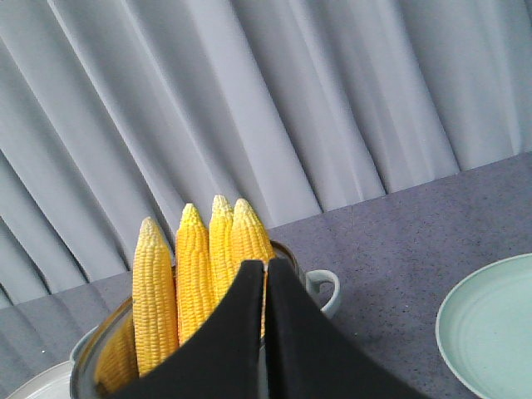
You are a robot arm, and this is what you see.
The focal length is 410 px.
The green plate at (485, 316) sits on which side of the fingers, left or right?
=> right
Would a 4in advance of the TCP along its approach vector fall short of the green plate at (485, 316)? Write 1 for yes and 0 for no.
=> 1
